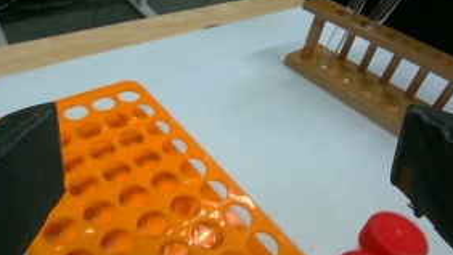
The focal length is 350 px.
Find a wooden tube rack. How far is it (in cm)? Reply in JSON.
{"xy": [365, 90], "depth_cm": 39.6}
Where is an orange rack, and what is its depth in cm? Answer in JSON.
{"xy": [158, 230], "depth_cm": 19.9}
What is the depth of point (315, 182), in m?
0.30
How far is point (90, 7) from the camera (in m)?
1.92
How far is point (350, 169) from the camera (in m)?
0.32
